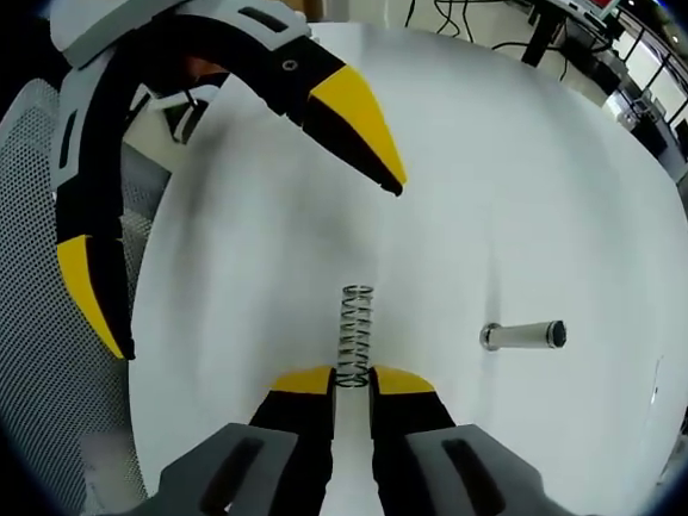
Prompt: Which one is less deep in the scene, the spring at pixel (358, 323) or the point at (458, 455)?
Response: point at (458, 455)

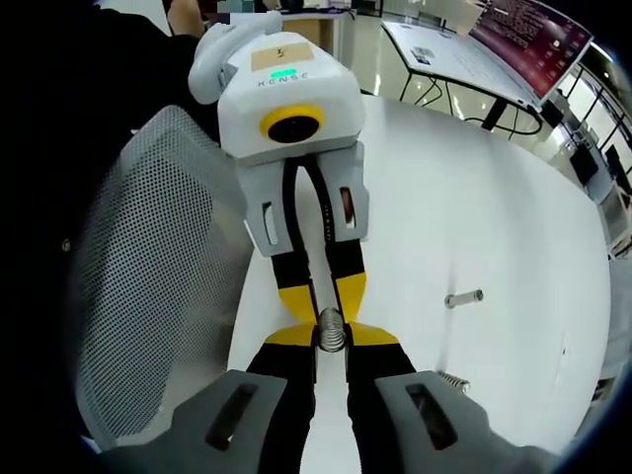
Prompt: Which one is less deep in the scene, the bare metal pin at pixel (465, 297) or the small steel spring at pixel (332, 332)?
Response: small steel spring

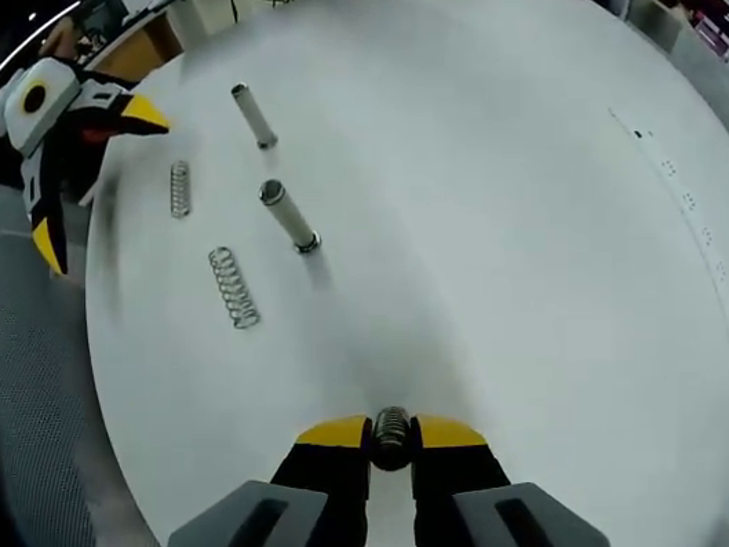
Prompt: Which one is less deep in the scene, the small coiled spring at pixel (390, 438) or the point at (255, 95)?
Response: small coiled spring at pixel (390, 438)

